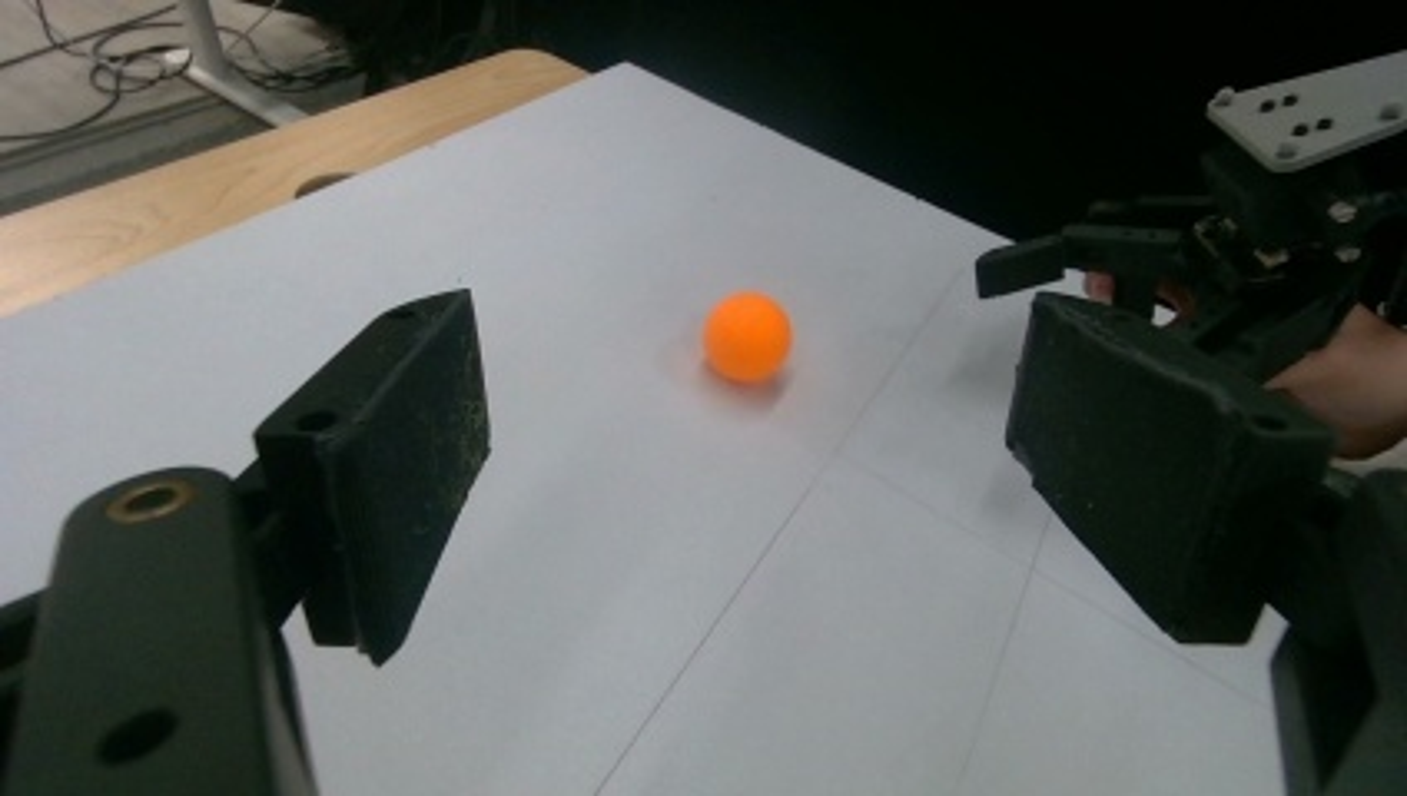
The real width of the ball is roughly 1.5 in.
